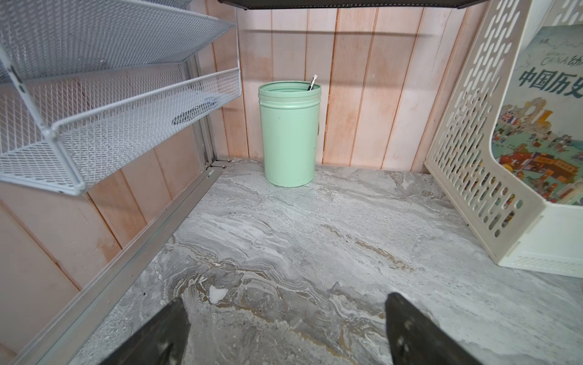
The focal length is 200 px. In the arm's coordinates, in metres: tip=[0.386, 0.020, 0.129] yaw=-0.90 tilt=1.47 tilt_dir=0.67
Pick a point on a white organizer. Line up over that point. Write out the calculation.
White organizer: pixel (527, 230)
Where the gripper would land: below the picture
Gap right in the picture ≈ 0.257 m
Gap up in the picture ≈ 0.106 m
Picture right, in the arm's axes = (cos(yaw), sin(yaw)) = (cos(-0.90), sin(-0.90)) = (0.622, -0.783)
Picture up, in the arm's axes = (-sin(yaw), cos(yaw)) = (0.783, 0.622)
Move = gap right × picture right + gap up × picture up = 0.257 × (0.622, -0.783) + 0.106 × (0.783, 0.622) = (0.243, -0.135) m
Target = tip + move = (0.386, 0.020) + (0.243, -0.135) = (0.629, -0.115) m
Distance to move = √(0.243² + (-0.135)²) = 0.278 m
Lined up before moving (within 0.02 m)? 0.278 ≥ 0.02, so no
